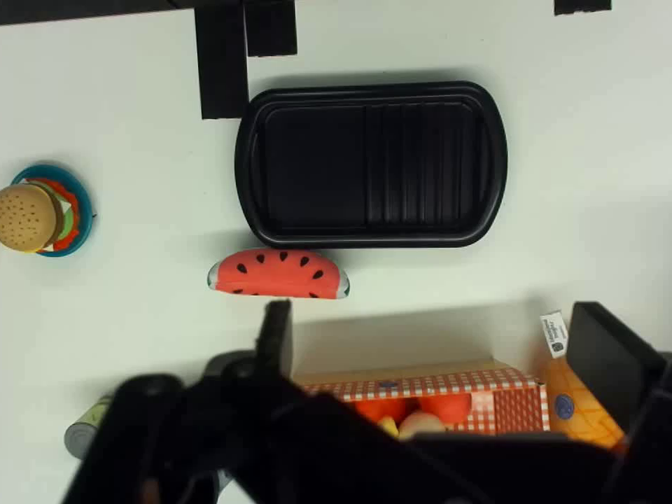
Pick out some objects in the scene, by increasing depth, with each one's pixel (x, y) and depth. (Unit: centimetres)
orange plush toy: [575, 411]; 46.8 cm
red toy fruit: [374, 410]; 49.9 cm
watermelon slice toy: [261, 271]; 50.1 cm
red toy fruit: [450, 409]; 50.3 cm
black tray: [425, 164]; 51.0 cm
red checkered box: [505, 399]; 51.8 cm
blue toy plate: [59, 174]; 54.4 cm

